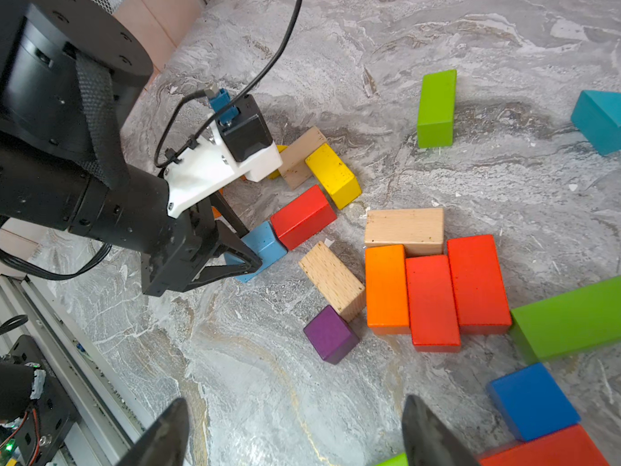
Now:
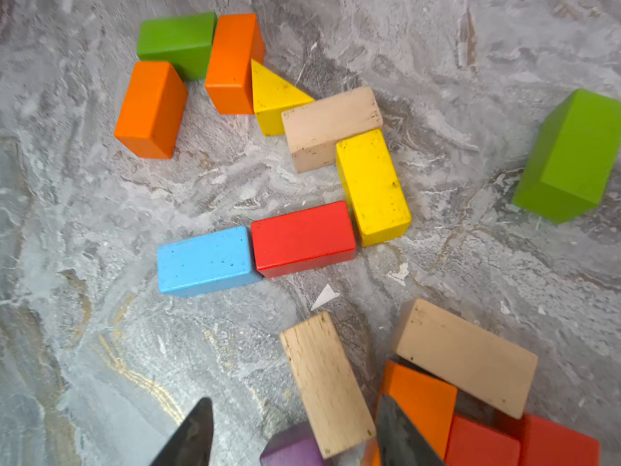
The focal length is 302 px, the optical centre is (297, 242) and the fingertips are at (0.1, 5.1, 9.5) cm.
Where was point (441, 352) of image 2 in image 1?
[387, 230]
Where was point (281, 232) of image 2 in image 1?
[287, 213]
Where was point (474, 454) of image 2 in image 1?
[422, 272]
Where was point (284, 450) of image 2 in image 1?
[315, 319]
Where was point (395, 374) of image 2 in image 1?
[367, 254]
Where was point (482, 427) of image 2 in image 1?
[422, 257]
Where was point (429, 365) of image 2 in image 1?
[383, 240]
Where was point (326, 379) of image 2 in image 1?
[329, 273]
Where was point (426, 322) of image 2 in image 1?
[375, 219]
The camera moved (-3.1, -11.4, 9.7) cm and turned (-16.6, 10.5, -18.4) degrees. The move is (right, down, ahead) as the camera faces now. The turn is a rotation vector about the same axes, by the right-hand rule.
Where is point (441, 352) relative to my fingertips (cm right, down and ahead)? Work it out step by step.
Match in image 1: (387, 230)
Lens distortion: small
With the camera's turn undone = (387, 230) rotated by (16.6, -10.5, 18.4) degrees = (346, 163)
Shift in y = 163 - 352 = -189 px
Pixels from centre = 163 - 242 = -79 px
Depth = (focal length * move down - pixels from centre * move ahead) / shift = (302 * (-11.4) - (-79) * 9.7) / (-189) = (-3442.8 - (-766.3)) / (-189) = -2676.5 / (-189) = 14.2 cm
Right of the camera ~ 6.7 cm
Down from the camera ~ 4.8 cm
From the fingertips = (right, down, depth) - fingertips = (6.7, 4.8, 14.2) - (0.1, 5.1, 9.5) = (6.6, -0.3, 4.7) cm
Between the fingers? no
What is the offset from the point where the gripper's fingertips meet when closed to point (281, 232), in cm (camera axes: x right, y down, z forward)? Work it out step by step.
Match in image 1: (287, 213)
Lens distortion: small
With the camera's turn undone = (287, 213) rotated by (16.6, -10.5, 18.4) degrees = (254, 108)
Shift in y = 108 - 232 = -124 px
Pixels from centre = 108 - 242 = -134 px
Depth = (focal length * move down - pixels from centre * move ahead) / shift = (302 * (-11.4) - (-134) * 9.7) / (-124) = (-3442.8 - (-1299.8)) / (-124) = -2143 / (-124) = 17.3 cm
Right of the camera = (x - centre x) * depth / focal length = (281 - 297) * 17.3 / 302 = -0.9 cm
Down from the camera = (y - centre y) * depth / focal length = (232 - 242) * 17.3 / 302 = -0.6 cm
From the fingertips = (right, down, depth) - fingertips = (-0.9, -0.6, 17.3) - (0.1, 5.1, 9.5) = (-1.0, -5.7, 7.8) cm
Between the fingers? no
